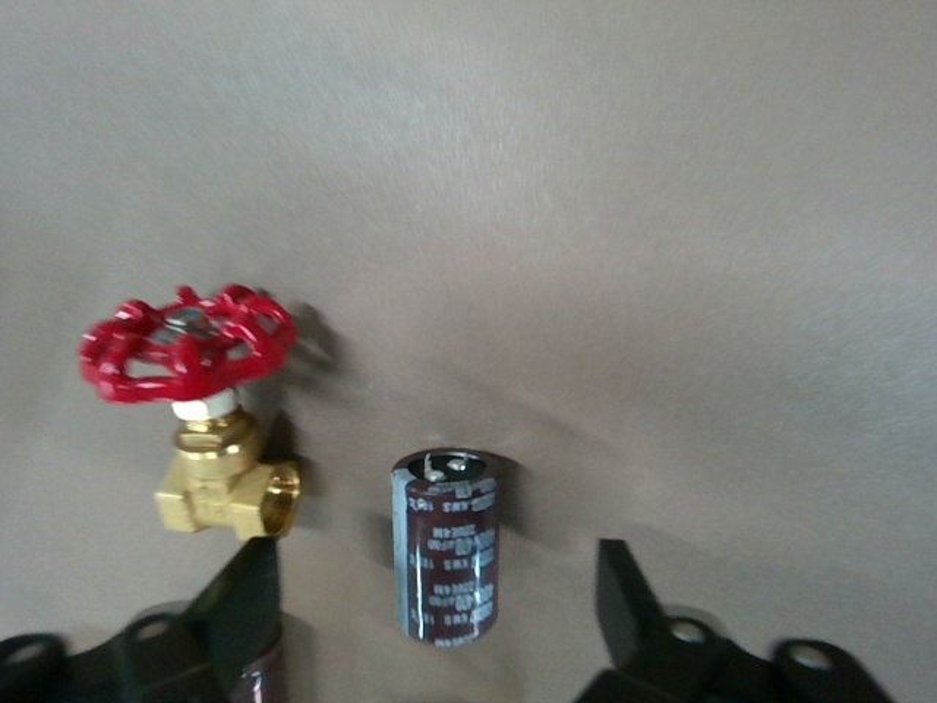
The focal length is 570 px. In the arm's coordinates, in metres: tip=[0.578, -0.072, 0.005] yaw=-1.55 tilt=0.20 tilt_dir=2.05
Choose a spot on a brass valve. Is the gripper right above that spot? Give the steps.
Brass valve: at (198, 396)
Spot straight below the gripper: (437, 572)
Error right in the image ≈ -0.048 m
Error up in the image ≈ 0.059 m
Image right, in the arm's axes = (cos(yaw), sin(yaw)) = (cos(-1.55), sin(-1.55)) = (0.021, -1.000)
Image up, in the arm's axes = (-sin(yaw), cos(yaw)) = (1.000, 0.021)
Move = error right · image right + error up · image up = -0.048 · (0.021, -1.000) + 0.059 · (1.000, 0.021) = (0.058, 0.049) m
Goal = tip + move = (0.578, -0.072) + (0.058, 0.049) = (0.636, -0.023) m
Length of the move = √(0.058² + 0.049²) = 0.076 m
Lined up (within 0.02 m)? 0.076 ≥ 0.02, so no
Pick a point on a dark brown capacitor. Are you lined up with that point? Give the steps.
Dark brown capacitor: at (450, 545)
Spot straight below the gripper: (437, 572)
Error right in the image ≈ 0.007 m
Error up in the image ≈ 0.017 m
Image right, in the arm's axes = (cos(yaw), sin(yaw)) = (cos(-1.55), sin(-1.55)) = (0.021, -1.000)
Image up, in the arm's axes = (-sin(yaw), cos(yaw)) = (1.000, 0.021)
Move = error right · image right + error up · image up = 0.007 · (0.021, -1.000) + 0.017 · (1.000, 0.021) = (0.017, -0.007) m
Goal = tip + move = (0.578, -0.072) + (0.017, -0.007) = (0.595, -0.079) m
Length of the move = √(0.017² + (-0.007)²) = 0.018 m
Lined up (within 0.02 m)? 0.018 < 0.02, so yes
